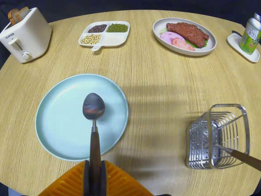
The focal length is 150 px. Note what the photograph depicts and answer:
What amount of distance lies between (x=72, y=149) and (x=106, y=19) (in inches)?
22.70

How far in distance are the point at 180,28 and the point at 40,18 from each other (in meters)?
0.531

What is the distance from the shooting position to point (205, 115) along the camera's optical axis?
0.669 feet

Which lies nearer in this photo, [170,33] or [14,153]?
[14,153]

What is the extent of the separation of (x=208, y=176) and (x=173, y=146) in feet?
0.361

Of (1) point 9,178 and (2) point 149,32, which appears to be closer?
(1) point 9,178

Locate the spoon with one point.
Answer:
(93,124)

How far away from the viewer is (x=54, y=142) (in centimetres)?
26.6

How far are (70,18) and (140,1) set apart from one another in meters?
0.373

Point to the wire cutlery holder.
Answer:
[220,137]

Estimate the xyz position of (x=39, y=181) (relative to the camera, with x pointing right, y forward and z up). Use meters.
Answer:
(-0.184, 0.223, -0.212)

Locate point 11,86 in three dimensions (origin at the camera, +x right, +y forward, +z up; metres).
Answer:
(-0.409, 0.386, 0.054)

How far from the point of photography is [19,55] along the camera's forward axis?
1.296 ft

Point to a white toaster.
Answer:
[25, 36]

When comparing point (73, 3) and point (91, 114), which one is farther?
point (73, 3)

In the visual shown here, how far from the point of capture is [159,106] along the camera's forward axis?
0.306m

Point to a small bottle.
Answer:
(252, 33)

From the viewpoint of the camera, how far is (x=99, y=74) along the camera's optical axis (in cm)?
37.0

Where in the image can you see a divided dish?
(105, 33)

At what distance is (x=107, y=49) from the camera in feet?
1.387

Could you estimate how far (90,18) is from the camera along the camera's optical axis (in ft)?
1.886

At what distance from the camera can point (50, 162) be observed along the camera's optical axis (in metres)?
0.251

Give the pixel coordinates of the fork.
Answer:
(246, 159)
